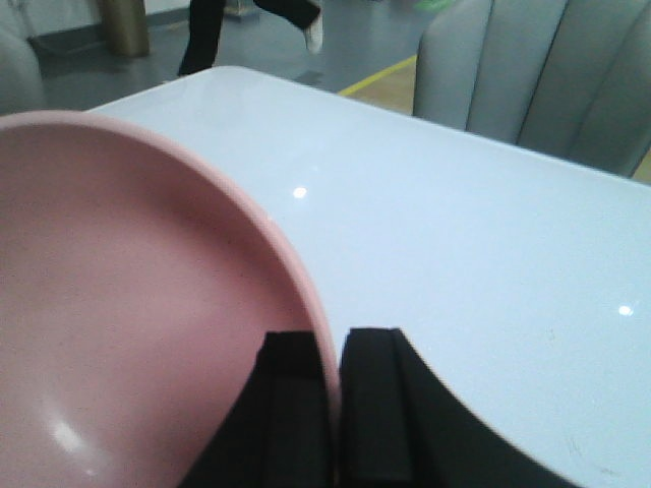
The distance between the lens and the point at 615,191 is 56.7cm.
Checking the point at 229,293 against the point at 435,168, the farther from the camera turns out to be the point at 435,168.
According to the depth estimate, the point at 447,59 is 101.5cm from the camera.
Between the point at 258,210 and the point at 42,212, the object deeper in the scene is the point at 42,212.
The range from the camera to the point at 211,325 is 15.0cm.
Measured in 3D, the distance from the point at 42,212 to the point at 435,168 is 51.0cm.
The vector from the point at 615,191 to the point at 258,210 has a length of 57.3cm.
